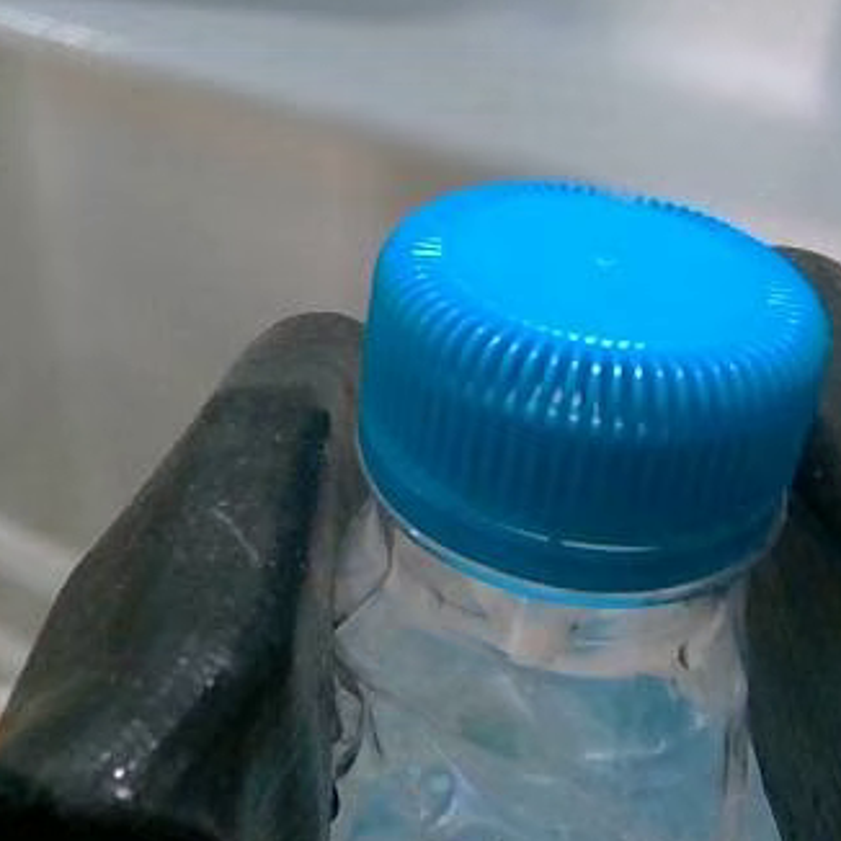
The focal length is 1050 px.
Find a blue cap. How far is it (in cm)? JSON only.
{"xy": [597, 362], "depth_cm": 6.0}
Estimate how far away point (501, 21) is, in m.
0.273
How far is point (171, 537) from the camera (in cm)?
6.1
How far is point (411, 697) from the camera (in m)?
0.075
